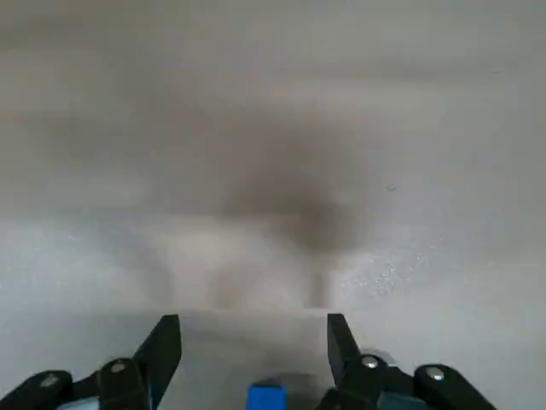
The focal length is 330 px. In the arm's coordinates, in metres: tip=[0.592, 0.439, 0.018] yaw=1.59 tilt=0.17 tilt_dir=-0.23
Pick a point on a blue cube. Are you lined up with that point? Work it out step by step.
Blue cube: at (266, 398)
Going straight down, the gripper lands at: (257, 309)
Error right in the picture ~ 0.004 m
Error up in the picture ~ -0.044 m
Picture right, in the arm's axes = (cos(yaw), sin(yaw)) = (cos(1.59), sin(1.59)) = (-0.019, 1.000)
Picture up, in the arm's axes = (-sin(yaw), cos(yaw)) = (-1.000, -0.019)
Move = error right * picture right + error up * picture up = 0.004 * (-0.019, 1.000) + (-0.044) * (-1.000, -0.019) = (0.044, 0.005) m
New position = tip + move = (0.592, 0.439) + (0.044, 0.005) = (0.636, 0.444) m
Distance to move = sqrt(0.044**2 + 0.005**2) = 0.044 m
Lined up (within 0.02 m)? 0.044 >= 0.02, so no
